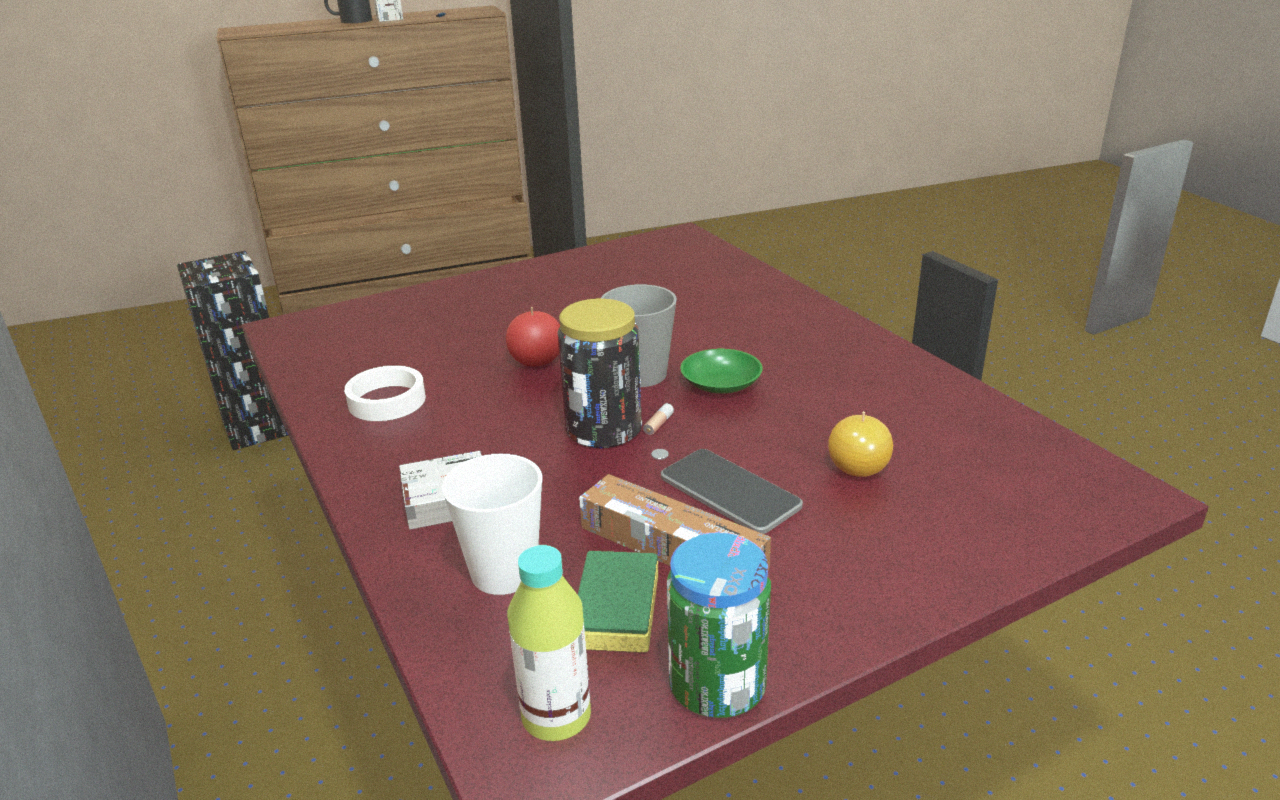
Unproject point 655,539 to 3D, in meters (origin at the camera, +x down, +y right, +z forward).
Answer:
(0.128, 0.014, 0.886)

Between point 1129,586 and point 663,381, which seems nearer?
point 663,381

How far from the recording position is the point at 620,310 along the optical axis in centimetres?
102.9

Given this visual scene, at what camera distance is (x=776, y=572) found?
2.881 feet

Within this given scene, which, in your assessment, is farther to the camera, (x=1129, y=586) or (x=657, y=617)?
(x=1129, y=586)

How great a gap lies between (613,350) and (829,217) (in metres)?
2.770

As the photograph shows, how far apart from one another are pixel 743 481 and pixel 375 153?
2.041 meters

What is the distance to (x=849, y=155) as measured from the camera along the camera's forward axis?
369.9 cm

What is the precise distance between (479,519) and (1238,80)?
3.671m

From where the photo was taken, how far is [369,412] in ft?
3.698

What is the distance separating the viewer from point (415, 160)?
2728 millimetres

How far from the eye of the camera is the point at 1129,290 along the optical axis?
269.6 centimetres

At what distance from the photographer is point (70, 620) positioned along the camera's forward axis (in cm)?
107.1

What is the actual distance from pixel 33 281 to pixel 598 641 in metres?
2.887

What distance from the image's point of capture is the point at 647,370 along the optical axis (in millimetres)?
1167

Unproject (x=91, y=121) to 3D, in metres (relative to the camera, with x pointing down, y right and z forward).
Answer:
(-0.810, -1.596, 2.810)

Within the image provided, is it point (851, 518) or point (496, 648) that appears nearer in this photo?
point (496, 648)
